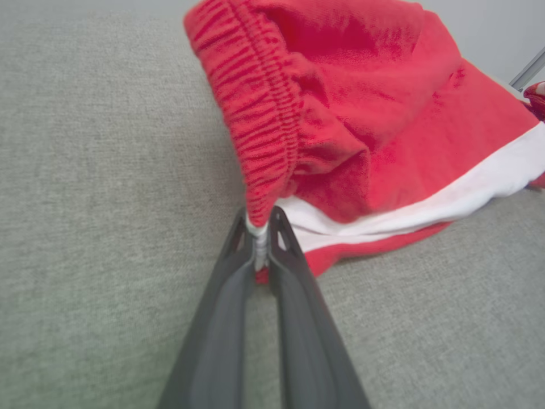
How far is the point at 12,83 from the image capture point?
140 mm

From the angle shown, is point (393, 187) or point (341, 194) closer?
point (341, 194)

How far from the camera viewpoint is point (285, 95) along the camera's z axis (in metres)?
0.079

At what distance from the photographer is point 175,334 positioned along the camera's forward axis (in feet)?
0.311

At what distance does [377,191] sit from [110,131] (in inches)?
5.26

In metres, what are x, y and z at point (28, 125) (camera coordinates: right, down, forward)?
(-0.115, -0.037, 0.125)

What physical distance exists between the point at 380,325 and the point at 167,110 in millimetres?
151

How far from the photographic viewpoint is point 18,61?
15.3 centimetres

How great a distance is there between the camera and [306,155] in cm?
9.3

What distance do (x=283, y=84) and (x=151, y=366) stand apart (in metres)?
0.095

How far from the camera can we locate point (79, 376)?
81mm

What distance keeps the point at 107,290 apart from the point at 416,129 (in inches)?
6.86

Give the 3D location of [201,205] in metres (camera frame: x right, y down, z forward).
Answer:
(-0.031, 0.000, 0.124)

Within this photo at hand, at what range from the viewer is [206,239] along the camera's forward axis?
0.116 metres

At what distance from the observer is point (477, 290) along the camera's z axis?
0.465 feet

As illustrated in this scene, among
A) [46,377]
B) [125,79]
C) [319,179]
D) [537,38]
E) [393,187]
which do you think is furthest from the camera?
[537,38]

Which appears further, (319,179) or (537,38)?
(537,38)

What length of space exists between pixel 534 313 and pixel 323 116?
158 mm

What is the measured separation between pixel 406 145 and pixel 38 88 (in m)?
0.202

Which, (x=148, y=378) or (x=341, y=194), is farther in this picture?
(x=341, y=194)

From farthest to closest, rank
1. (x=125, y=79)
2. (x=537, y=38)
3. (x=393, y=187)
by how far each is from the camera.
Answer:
1. (x=537, y=38)
2. (x=125, y=79)
3. (x=393, y=187)

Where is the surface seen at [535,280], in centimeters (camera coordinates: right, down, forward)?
(15.1, 4.4, 15.8)

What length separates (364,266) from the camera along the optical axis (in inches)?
5.17
